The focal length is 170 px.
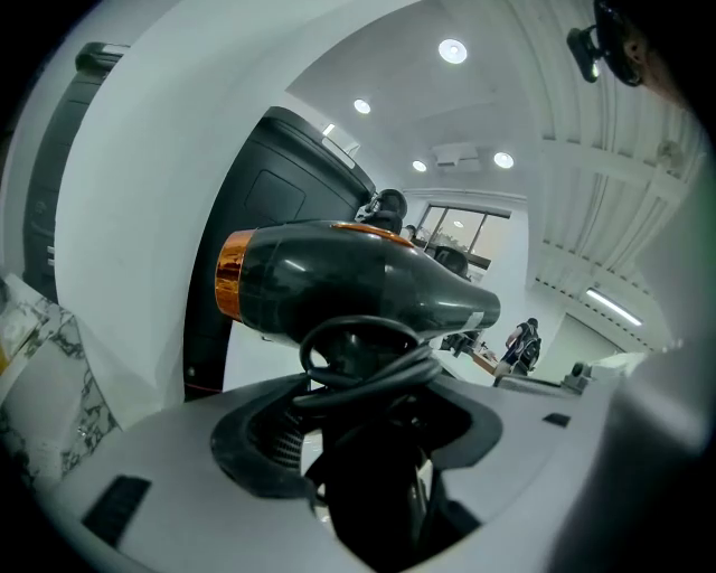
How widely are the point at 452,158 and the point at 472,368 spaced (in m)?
5.762

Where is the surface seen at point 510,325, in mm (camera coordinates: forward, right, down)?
(3529, 4069, 982)

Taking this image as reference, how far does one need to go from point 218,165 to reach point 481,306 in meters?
0.451

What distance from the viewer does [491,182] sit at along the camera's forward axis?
3927 mm

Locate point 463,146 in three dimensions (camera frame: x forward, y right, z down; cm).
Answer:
(342.7, 297.7, -400.3)

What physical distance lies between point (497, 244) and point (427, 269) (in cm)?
624.4

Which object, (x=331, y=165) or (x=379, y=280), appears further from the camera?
(x=331, y=165)

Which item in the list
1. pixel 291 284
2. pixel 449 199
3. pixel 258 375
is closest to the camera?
pixel 291 284

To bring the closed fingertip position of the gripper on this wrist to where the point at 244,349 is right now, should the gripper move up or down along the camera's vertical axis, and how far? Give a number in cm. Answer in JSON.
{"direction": "down", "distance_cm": 7.2}

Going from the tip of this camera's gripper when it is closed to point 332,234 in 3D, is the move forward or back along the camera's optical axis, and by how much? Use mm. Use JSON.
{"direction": "back", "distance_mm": 21}

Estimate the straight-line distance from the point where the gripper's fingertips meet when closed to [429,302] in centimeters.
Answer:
5.8

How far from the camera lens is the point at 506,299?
3.757m

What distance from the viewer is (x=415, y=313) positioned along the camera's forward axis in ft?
0.310

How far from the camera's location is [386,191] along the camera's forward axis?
0.843 metres

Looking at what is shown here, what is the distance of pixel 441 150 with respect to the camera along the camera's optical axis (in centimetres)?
401.6

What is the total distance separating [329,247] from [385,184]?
7.398m

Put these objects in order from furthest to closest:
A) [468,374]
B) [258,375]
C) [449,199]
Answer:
1. [449,199]
2. [468,374]
3. [258,375]

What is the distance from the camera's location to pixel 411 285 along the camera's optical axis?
92 millimetres

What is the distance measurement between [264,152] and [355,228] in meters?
0.509

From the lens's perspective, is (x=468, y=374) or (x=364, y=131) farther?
(x=364, y=131)

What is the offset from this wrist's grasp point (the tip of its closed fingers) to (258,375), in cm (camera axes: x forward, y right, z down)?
(16.0, -19.3, 11.1)

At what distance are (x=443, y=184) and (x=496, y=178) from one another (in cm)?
190.9

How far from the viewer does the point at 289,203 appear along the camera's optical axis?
46.7cm

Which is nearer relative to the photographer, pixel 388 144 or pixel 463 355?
pixel 463 355

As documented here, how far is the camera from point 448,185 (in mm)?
5141

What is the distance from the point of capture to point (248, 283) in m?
0.080

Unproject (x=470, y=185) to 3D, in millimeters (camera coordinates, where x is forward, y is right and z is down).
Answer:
(4572, 3822, -3502)
